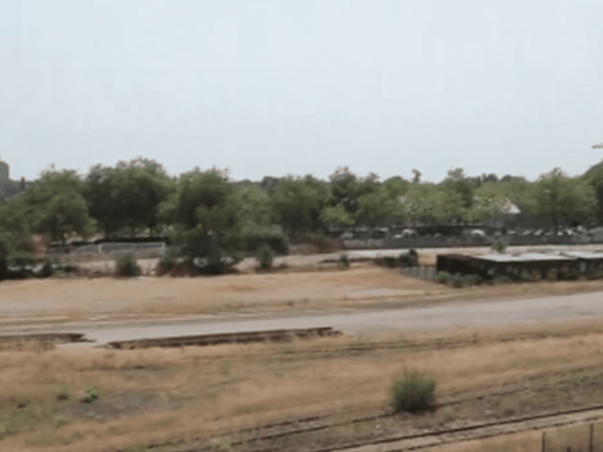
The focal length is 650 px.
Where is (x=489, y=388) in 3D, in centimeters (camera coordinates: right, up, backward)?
(690, -597, -2384)

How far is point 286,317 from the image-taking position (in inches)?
1573

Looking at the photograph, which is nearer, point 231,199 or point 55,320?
point 55,320

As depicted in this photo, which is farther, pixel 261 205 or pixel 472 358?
pixel 261 205

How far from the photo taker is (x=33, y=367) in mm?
27004

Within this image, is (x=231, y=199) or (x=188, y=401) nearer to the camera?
(x=188, y=401)

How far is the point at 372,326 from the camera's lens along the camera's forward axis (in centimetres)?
3637

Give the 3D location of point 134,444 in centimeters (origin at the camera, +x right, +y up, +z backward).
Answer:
(-483, -633, -1863)

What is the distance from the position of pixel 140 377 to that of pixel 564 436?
1611cm

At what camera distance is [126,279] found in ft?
195

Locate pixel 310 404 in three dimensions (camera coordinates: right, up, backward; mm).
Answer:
(288, -6130, -22238)

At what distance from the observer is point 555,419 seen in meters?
20.6

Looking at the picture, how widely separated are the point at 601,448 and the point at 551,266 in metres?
39.2

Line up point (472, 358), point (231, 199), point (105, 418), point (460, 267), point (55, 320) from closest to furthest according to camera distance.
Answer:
point (105, 418)
point (472, 358)
point (55, 320)
point (460, 267)
point (231, 199)

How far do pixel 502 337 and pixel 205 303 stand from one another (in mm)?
21291

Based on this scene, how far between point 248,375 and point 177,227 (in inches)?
1616

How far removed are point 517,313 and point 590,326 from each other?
4905 mm

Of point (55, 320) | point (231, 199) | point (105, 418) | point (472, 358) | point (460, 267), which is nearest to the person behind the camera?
point (105, 418)

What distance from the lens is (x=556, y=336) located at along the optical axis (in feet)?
111

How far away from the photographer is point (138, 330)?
35.6 meters

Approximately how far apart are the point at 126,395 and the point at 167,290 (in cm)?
2908

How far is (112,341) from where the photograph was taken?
32946 millimetres

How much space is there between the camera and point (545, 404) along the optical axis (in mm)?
22260
